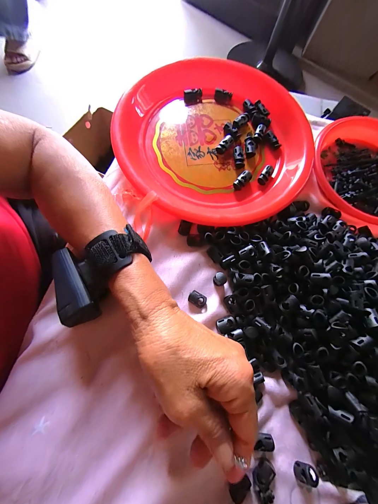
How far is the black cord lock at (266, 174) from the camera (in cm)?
26.8
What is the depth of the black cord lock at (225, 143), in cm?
27.3
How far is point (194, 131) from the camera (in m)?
0.252
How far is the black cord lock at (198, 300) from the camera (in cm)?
22.1
